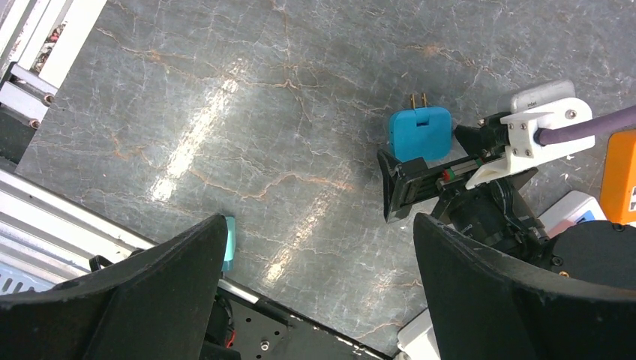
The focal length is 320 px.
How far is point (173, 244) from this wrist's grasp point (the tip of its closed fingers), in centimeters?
6.4

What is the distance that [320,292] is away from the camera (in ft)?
1.304

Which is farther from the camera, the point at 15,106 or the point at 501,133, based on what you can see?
the point at 15,106

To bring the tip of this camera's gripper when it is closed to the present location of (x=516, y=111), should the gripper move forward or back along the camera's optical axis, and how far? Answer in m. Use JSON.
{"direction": "forward", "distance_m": 0.034}

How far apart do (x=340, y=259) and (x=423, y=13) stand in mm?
282

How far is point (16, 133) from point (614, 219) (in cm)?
68.4

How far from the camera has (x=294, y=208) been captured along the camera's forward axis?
360 millimetres

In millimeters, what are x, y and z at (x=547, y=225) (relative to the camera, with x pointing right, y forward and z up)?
(280, 400, -55)

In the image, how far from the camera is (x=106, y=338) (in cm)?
6.6

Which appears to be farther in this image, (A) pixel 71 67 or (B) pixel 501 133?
(A) pixel 71 67

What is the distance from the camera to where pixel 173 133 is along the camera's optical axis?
0.318m

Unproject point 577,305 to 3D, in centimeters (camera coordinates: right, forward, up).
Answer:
(4.3, 5.4, -2.1)

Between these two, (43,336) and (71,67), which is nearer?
(43,336)

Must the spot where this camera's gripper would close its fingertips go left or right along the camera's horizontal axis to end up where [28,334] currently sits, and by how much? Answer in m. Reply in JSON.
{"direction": "left", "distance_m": 0.044}

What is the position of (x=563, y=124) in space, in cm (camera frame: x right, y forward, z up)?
(13.7, 18.3, 3.3)

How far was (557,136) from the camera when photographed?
0.550ft

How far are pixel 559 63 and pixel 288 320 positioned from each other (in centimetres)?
43.7

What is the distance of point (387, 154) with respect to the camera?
0.322m

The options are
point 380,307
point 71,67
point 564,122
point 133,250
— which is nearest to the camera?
point 564,122

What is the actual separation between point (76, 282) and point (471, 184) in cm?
22.8

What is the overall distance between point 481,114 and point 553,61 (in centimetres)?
10.0

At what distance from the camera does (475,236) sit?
0.248m

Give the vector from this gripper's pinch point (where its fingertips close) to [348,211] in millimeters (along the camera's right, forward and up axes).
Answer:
(31, 223, -17)

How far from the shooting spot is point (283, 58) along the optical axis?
1.030 feet

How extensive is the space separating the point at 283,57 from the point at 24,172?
0.271 metres

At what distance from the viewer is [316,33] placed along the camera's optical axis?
0.312m

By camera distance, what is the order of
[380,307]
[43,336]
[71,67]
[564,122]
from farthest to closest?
[380,307], [71,67], [564,122], [43,336]
